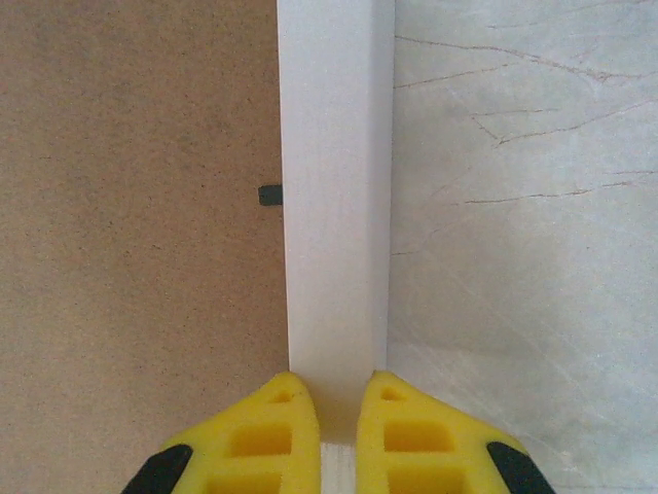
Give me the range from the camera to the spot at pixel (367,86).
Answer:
7.9 centimetres
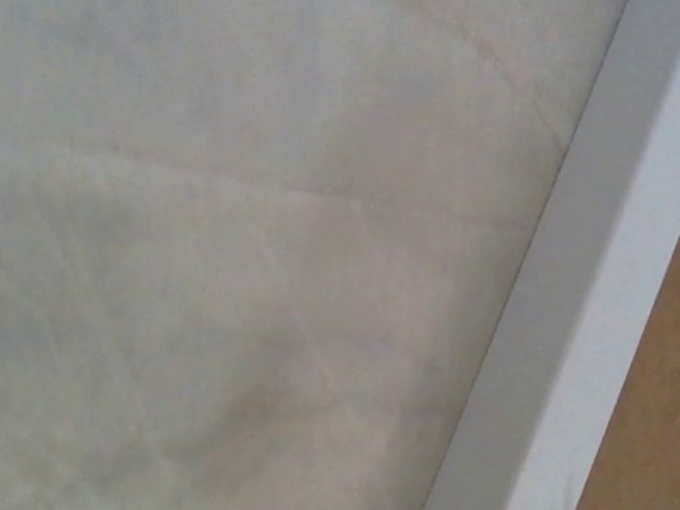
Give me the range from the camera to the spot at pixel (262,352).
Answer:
13.6 centimetres
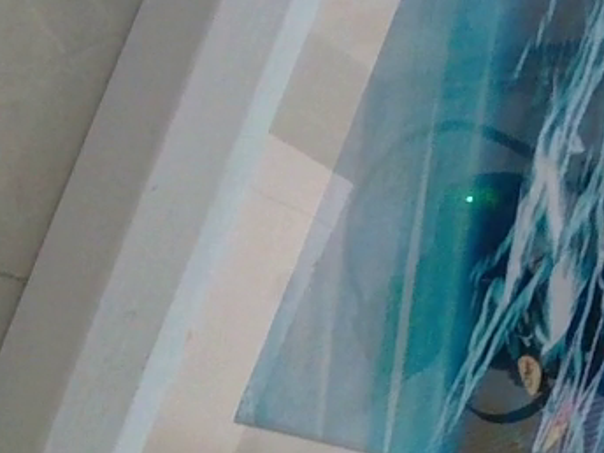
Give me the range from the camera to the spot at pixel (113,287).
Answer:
9.7 centimetres
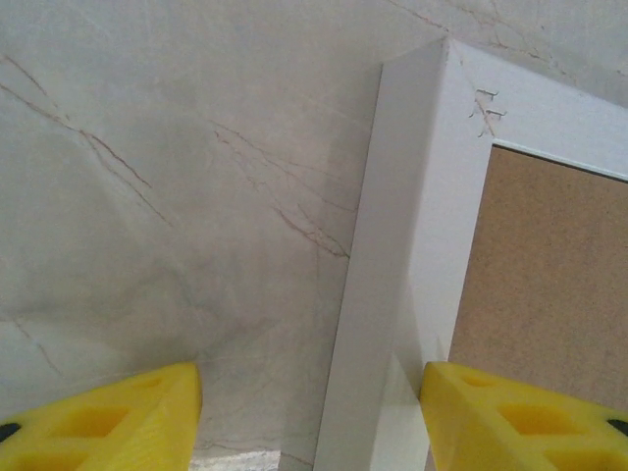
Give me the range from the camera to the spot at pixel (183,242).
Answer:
8.9 centimetres
